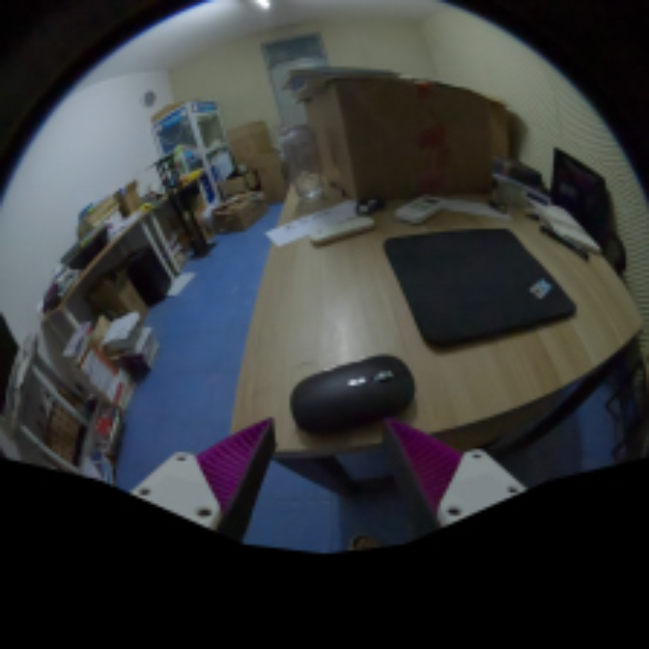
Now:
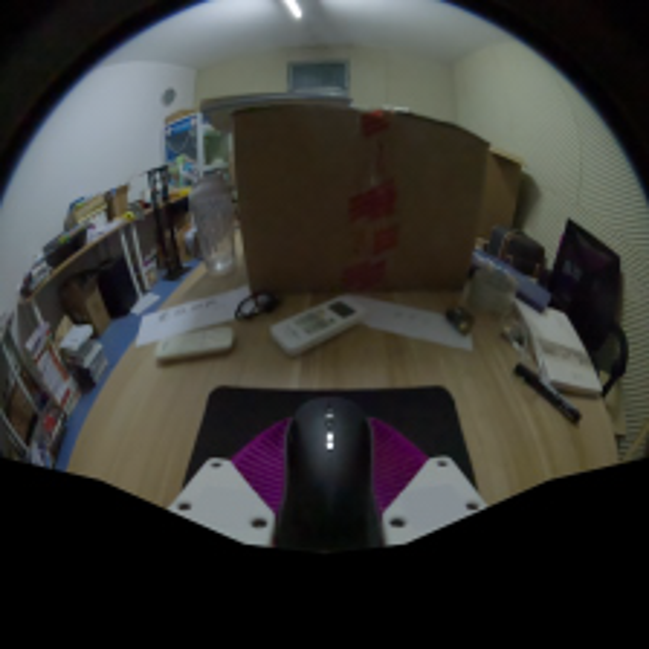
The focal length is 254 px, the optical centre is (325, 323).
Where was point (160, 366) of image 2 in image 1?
[320, 247]
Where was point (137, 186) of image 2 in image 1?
[143, 181]
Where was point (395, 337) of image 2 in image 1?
[467, 214]
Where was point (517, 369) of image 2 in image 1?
[542, 228]
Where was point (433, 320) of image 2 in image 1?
[483, 206]
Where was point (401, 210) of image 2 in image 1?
[448, 140]
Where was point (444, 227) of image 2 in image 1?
[473, 151]
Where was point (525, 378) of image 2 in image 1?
[548, 233]
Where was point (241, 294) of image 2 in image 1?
[350, 203]
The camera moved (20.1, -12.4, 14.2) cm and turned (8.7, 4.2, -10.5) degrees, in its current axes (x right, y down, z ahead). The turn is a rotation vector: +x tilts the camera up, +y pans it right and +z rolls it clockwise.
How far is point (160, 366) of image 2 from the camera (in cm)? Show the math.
In image 1: (320, 247)
Lens distortion: too large to triangulate
Depth by eye ~ 28.3 cm
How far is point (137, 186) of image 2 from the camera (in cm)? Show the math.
In image 1: (143, 181)
Lens distortion: too large to triangulate
Depth by eye ~ 189.6 cm
